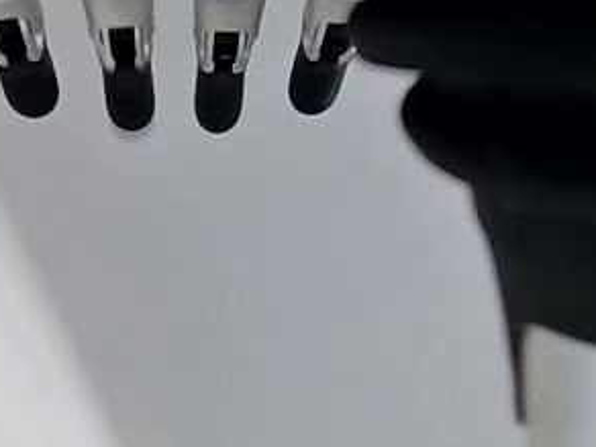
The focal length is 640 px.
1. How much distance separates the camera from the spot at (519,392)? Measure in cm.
9.1
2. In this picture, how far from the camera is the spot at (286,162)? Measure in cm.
60.1
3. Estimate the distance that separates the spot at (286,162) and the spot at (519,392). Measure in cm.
51.8
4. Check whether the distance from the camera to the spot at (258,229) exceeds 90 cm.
no
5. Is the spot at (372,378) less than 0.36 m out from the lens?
no
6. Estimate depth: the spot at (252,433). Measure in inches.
23.2
